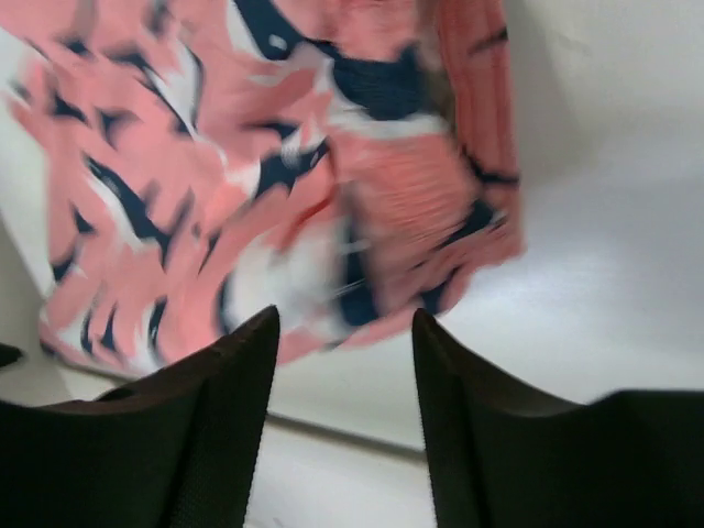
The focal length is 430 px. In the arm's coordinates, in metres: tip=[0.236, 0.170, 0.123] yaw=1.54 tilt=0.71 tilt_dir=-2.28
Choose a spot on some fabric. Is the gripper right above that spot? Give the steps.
Fabric: at (253, 154)
Going straight down, the gripper lands at: (400, 273)
Gap right in the picture ~ -0.122 m
Gap up in the picture ~ 0.027 m
Picture right, in the arm's axes = (cos(yaw), sin(yaw)) = (cos(1.54), sin(1.54)) = (0.031, 1.000)
Picture up, in the arm's axes = (-sin(yaw), cos(yaw)) = (-1.000, 0.031)
Move = gap right * picture right + gap up * picture up = -0.122 * (0.031, 1.000) + 0.027 * (-1.000, 0.031) = (-0.031, -0.121) m
Goal = tip + move = (0.236, 0.170) + (-0.031, -0.121) = (0.205, 0.049) m
Length of the move = sqrt((-0.031)**2 + (-0.121)**2) = 0.125 m
Lined up (within 0.02 m)? 0.125 >= 0.02, so no
